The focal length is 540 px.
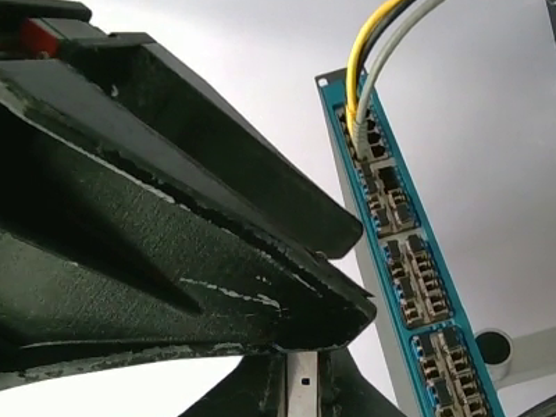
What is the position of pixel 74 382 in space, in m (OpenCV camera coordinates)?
(-0.280, 0.240, 0.741)

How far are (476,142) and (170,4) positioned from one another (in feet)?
1.504

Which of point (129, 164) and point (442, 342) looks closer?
point (129, 164)

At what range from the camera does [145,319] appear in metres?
0.113

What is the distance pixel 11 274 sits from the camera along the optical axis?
0.356ft

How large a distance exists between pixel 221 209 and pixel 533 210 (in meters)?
0.694

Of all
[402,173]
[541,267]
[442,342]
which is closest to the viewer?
[442,342]

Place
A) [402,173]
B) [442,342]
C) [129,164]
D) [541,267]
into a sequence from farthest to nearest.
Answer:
[541,267] > [402,173] > [442,342] > [129,164]

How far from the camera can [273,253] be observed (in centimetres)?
10.7

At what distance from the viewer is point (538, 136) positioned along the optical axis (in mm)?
709

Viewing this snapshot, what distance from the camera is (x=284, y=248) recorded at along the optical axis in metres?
0.107

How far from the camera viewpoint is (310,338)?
0.113 m

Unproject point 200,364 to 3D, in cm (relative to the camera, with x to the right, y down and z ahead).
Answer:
(-10.4, 21.2, 72.4)

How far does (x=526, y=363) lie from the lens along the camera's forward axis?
0.403 meters

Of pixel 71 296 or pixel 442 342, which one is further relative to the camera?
pixel 442 342

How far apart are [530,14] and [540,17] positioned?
0.013 metres

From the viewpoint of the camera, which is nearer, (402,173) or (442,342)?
(442,342)

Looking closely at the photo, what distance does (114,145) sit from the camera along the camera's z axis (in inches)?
3.63

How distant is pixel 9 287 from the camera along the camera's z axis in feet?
0.361

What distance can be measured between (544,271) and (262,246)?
0.693 metres

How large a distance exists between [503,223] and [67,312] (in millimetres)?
686

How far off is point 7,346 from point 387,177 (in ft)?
0.986

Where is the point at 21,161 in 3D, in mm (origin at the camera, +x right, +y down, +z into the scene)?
(-46, -8, 101)
